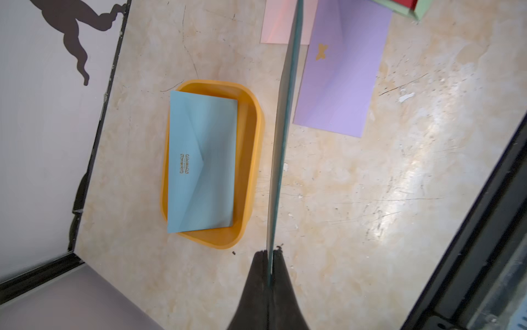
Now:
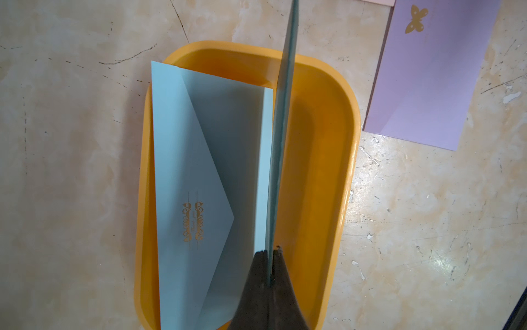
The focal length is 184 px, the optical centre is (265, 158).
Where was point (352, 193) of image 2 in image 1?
[286, 164]
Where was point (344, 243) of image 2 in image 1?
[282, 199]
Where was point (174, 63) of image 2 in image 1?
[181, 90]
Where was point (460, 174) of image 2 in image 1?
[368, 155]
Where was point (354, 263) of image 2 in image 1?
[289, 215]
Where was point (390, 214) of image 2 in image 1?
[314, 182]
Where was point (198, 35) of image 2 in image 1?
[202, 74]
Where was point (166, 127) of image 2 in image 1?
[174, 118]
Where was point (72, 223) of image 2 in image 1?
[143, 172]
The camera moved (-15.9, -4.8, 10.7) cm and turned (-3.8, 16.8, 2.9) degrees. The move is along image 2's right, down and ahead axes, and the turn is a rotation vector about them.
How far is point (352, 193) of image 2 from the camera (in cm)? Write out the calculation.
In image 1: (286, 164)
Lens distortion: small
With the camera's turn undone = (286, 164) rotated by (3.8, -16.8, -2.9) degrees = (232, 152)
Parallax in x = 232 - 352 = -120 px
Pixels from centre = 232 - 265 = -33 px
Depth = (focal length * move right - pixels from centre * move ahead) / parallax = (184 * (-15.9) - (-33) * 10.7) / (-120) = (-2925.6 - (-353.1)) / (-120) = -2572.5 / (-120) = 21.4 cm
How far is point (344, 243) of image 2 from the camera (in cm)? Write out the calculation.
In image 1: (282, 199)
Lens distortion: small, but non-square pixels can throw off triangulation
Estimated depth: about 22.3 cm
